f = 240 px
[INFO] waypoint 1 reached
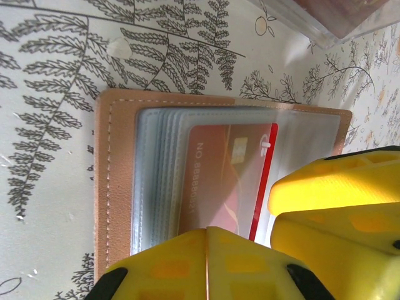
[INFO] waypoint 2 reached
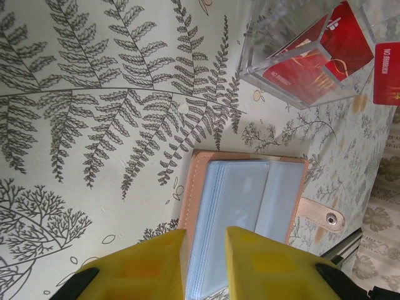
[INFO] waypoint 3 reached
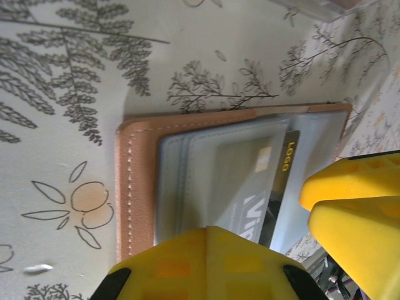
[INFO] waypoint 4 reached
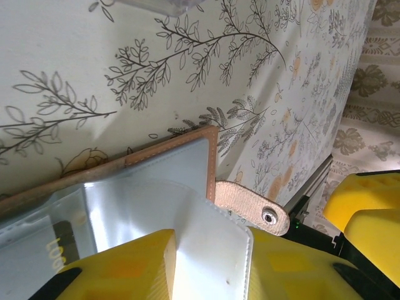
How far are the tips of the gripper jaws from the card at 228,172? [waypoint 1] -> 0.03 m
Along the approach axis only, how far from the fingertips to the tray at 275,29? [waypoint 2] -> 0.10 m
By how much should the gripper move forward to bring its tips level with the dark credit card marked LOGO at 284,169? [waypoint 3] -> 0.04 m
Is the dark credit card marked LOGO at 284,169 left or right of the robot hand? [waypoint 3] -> Right
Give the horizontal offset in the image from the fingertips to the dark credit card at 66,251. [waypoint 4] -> 0.05 m left
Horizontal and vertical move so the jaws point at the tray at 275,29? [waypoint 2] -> 0.05 m right, 0.07 m up
